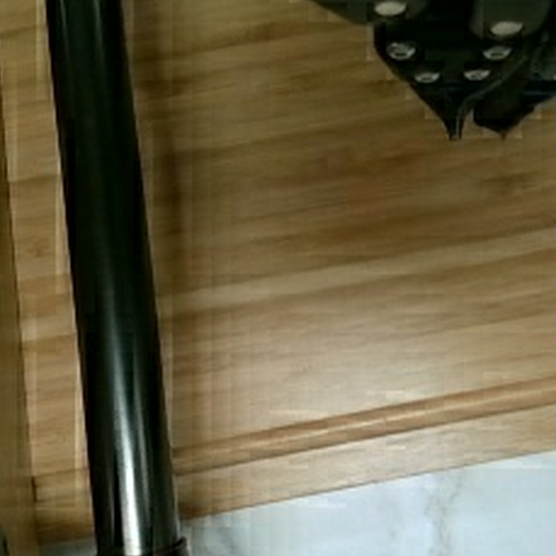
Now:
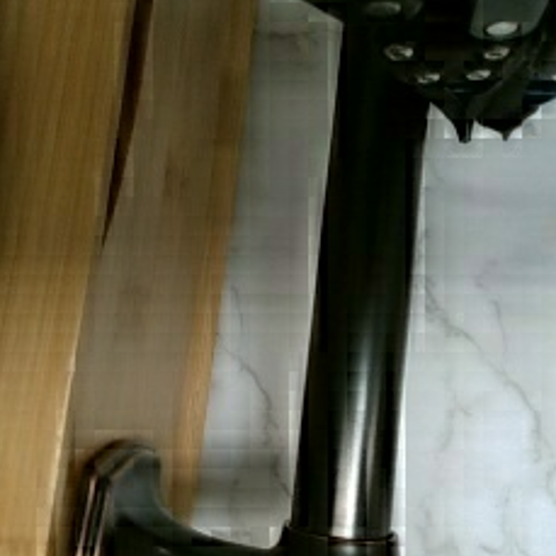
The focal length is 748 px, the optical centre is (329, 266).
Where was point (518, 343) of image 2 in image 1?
out of view
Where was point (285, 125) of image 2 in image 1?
out of view
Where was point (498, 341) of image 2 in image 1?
out of view
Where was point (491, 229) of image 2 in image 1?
out of view
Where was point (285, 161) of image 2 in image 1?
out of view
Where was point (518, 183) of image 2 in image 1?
out of view
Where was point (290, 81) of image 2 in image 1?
out of view
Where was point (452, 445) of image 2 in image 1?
out of view
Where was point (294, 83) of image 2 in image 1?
out of view
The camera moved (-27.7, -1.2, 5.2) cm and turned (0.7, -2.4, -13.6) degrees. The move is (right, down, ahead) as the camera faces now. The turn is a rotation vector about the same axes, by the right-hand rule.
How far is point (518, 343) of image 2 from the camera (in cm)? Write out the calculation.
In image 1: out of view, so can't triangulate
Estimated depth ≈ 23.5 cm
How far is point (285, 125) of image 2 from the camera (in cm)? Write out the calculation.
In image 1: out of view, so can't triangulate
Estimated depth ≈ 24.8 cm
